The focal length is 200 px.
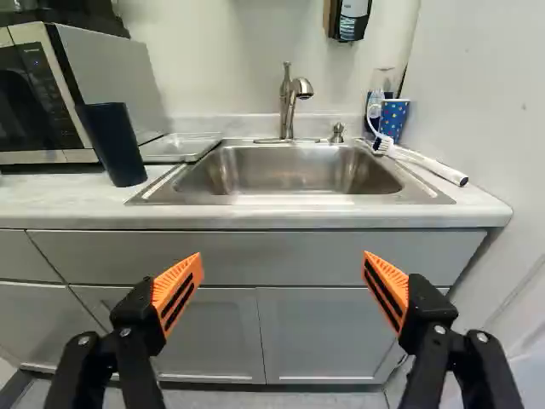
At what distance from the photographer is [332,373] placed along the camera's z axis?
65.3 cm

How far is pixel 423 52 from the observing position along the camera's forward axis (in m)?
0.608

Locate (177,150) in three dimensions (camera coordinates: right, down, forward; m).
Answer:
(-0.358, -0.220, 0.704)

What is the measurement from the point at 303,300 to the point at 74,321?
60.2 cm

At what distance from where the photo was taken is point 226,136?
2.822ft

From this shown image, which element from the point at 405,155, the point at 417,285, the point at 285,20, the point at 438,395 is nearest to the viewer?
the point at 438,395

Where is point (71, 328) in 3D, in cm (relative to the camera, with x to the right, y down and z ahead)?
(-56.5, 30.8, 53.1)

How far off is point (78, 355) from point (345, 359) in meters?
0.695

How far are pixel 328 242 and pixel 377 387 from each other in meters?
0.794

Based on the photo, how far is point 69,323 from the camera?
1.715 feet

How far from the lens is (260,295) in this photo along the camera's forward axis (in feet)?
1.490

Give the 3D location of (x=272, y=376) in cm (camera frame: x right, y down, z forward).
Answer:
(-2.6, 54.3, 67.8)

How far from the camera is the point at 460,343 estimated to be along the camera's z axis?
0.103 m

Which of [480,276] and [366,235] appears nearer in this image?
[366,235]

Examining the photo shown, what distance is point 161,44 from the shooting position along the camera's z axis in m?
0.725

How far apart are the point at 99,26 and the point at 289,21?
56.6cm

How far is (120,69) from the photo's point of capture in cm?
56.5

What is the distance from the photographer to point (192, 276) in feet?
0.536

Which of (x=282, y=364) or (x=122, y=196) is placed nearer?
(x=122, y=196)

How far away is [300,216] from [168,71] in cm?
82.7

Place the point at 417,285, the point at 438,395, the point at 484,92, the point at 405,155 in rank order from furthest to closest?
the point at 405,155
the point at 484,92
the point at 417,285
the point at 438,395

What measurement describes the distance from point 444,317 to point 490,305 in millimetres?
432

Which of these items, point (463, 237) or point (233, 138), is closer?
point (463, 237)
